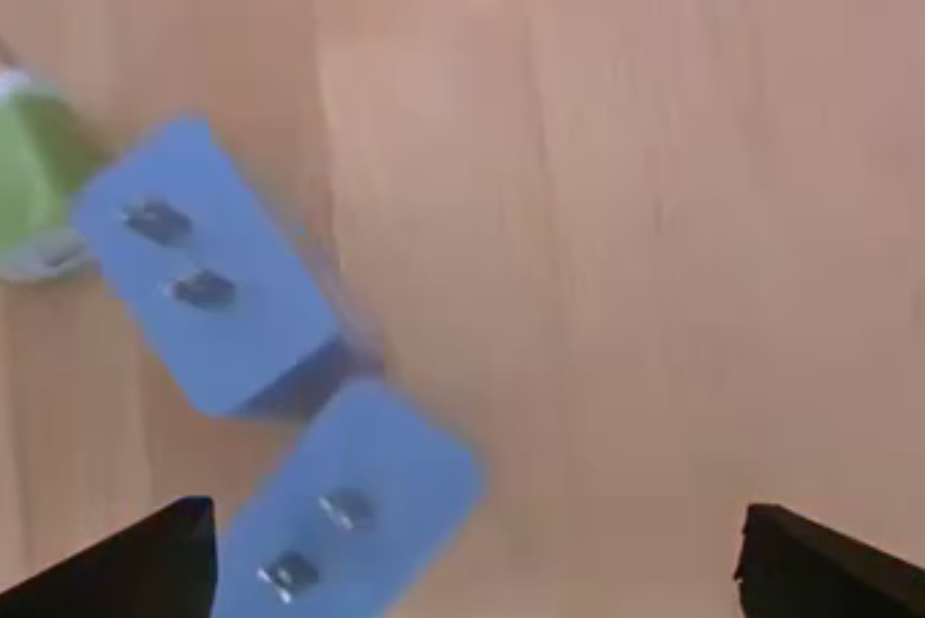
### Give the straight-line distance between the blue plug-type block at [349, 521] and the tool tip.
3.5 cm.

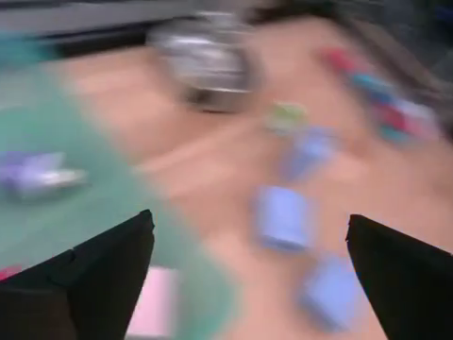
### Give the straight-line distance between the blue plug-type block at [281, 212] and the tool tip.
18.1 cm.

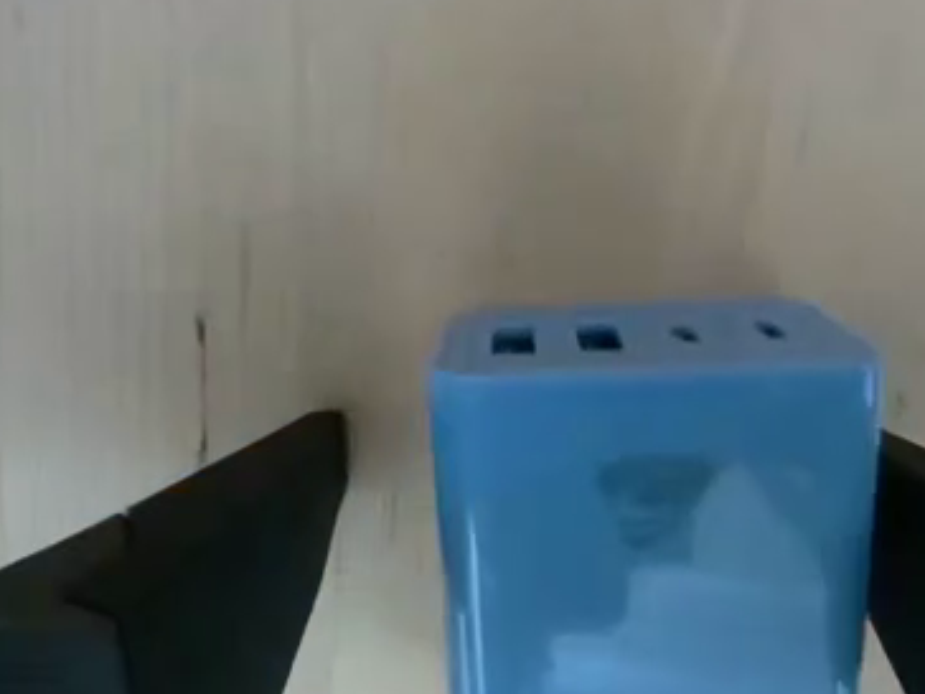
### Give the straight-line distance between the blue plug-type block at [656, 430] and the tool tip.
3.7 cm.

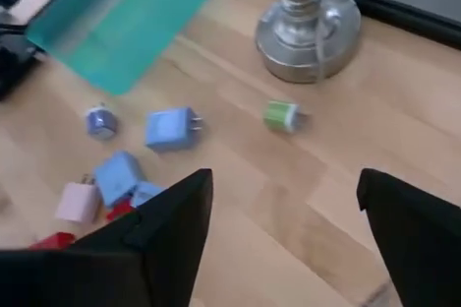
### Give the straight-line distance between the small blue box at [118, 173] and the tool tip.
32.4 cm.

